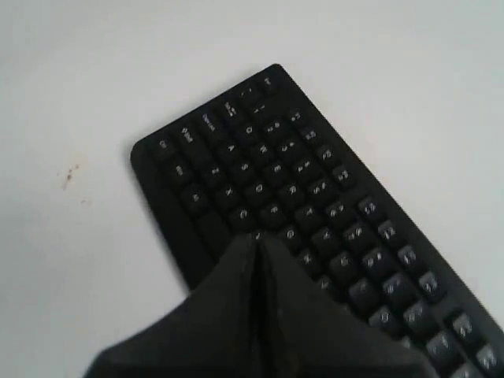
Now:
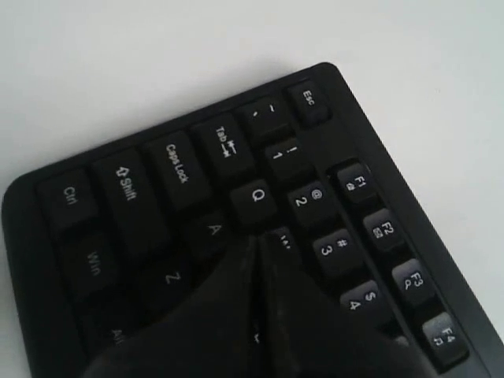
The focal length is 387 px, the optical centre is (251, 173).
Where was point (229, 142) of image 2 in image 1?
[232, 108]
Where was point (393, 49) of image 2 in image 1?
[313, 51]
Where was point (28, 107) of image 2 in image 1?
[130, 113]
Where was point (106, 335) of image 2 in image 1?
[191, 197]
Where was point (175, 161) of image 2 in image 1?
[207, 122]
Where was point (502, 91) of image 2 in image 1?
[375, 62]
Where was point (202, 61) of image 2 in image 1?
[212, 75]
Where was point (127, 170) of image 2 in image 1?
[186, 129]
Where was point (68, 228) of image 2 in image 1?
[165, 158]
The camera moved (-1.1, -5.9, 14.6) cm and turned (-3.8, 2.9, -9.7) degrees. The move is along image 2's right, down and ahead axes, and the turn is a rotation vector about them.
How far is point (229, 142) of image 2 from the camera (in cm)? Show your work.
Same point in image 1: (232, 108)
Lens distortion: small
With the camera's turn undone = (232, 108) rotated by (3.8, -2.9, 9.7) degrees = (226, 77)
Parallax in y = 77 - 142 = -65 px
Pixels from centre = 77 - 173 = -96 px
Depth = (focal length * move down - pixels from centre * move ahead) / parallax = (387 * (-5.9) - (-96) * 14.6) / (-65) = (-2283.3 - (-1401.6)) / (-65) = -881.7 / (-65) = 13.6 cm
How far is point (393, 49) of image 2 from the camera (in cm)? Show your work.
Same point in image 1: (313, 51)
Lens distortion: small
With the camera's turn undone = (313, 51) rotated by (3.8, -2.9, 9.7) degrees = (316, 34)
Parallax in x = 316 - 393 = -77 px
Pixels from centre = 316 - 251 = 65 px
Depth = (focal length * move right - pixels from centre * move ahead) / parallax = (387 * (-1.1) - 65 * 14.6) / (-77) = (-425.7 - 949) / (-77) = -1374.7 / (-77) = 17.9 cm
